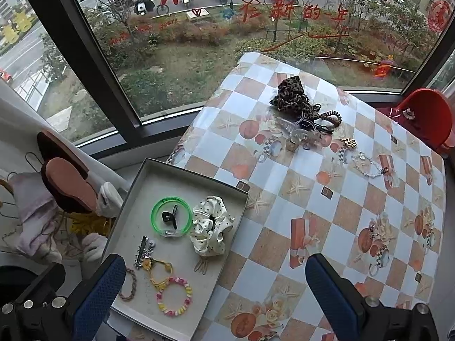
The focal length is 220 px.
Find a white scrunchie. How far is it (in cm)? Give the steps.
Position in the image: (209, 216)
Edge pixels: (208, 256), (215, 196)
Span in pixels = √((215 - 208)² + (256 - 196)²) = 60 px
Physical span ≈ 10.4 cm
Distance from the camera = focal length × physical span / span in pixels = 220 × 10.4 / 60 = 38.1 cm
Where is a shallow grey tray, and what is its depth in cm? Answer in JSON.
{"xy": [157, 179], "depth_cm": 41.9}
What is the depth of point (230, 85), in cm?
48.8
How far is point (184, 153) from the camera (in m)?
0.438
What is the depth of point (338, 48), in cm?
62.5
